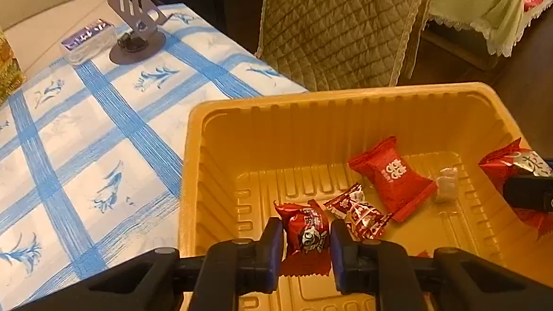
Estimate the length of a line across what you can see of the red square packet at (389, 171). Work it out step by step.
Physical size ≈ 6.3 cm
Endpoints: (371, 149), (418, 207)
Size in pixels = √((418 - 371)² + (207 - 149)²) = 75 px
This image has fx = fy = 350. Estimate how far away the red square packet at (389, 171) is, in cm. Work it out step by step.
Distance = focal length · physical size / size in pixels = 350 · 6.3 / 75 = 29.4 cm
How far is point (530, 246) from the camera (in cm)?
23.0
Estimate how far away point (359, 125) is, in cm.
30.0
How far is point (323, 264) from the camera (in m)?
0.145
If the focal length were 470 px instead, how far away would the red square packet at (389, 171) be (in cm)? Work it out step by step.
Distance = focal length · physical size / size in pixels = 470 · 6.3 / 75 = 39.5 cm
